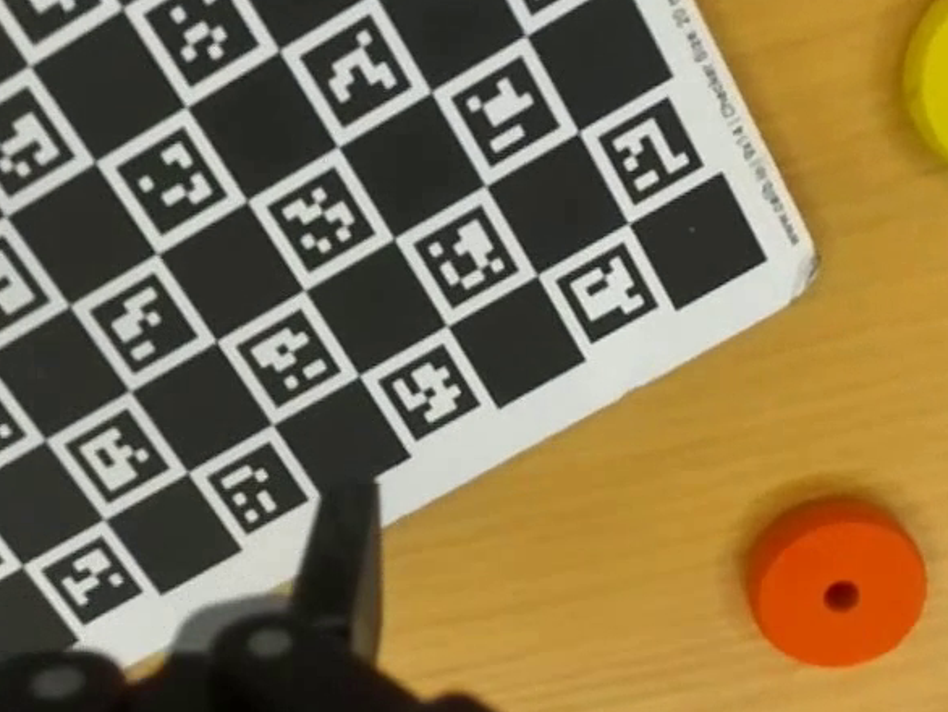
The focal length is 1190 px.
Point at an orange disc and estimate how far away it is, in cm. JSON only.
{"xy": [837, 570], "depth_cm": 25.0}
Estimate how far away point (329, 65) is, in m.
0.21
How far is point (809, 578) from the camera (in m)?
0.25
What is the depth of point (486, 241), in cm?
22.6
